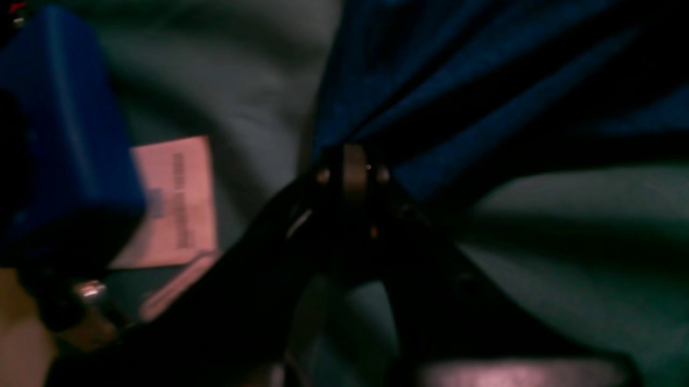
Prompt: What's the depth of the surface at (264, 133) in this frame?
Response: Around 163 millimeters.

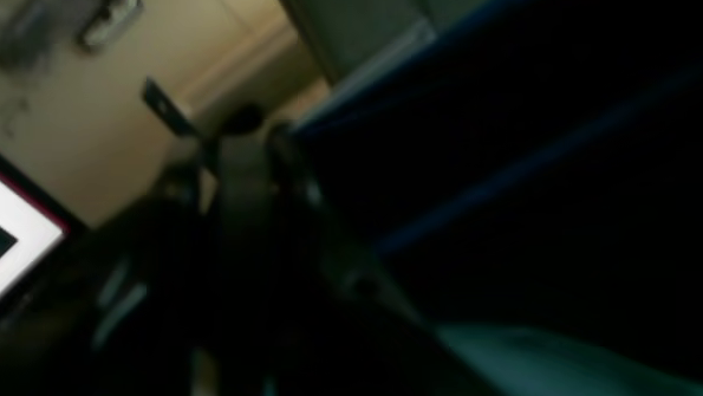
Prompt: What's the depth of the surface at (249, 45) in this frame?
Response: Around 751 millimeters.

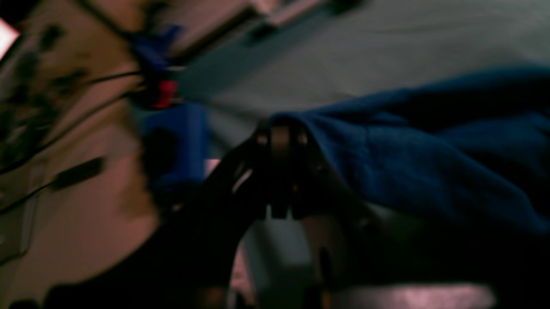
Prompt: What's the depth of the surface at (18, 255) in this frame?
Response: Around 428 millimeters.

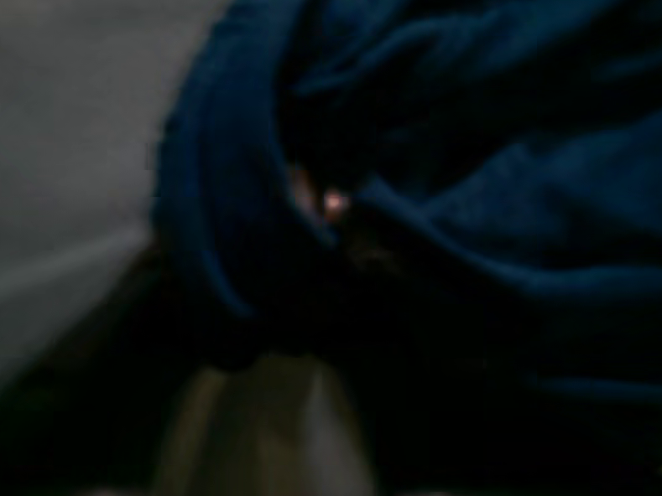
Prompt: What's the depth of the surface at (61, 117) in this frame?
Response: Around 121 millimeters.

